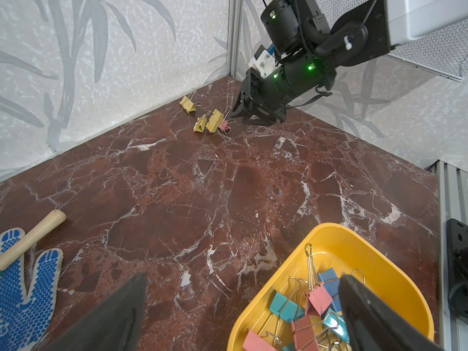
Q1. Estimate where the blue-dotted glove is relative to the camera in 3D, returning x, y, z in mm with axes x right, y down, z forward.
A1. (-277, 160, 237)

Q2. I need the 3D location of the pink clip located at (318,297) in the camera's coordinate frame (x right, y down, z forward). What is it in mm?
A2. (105, 155, 263)

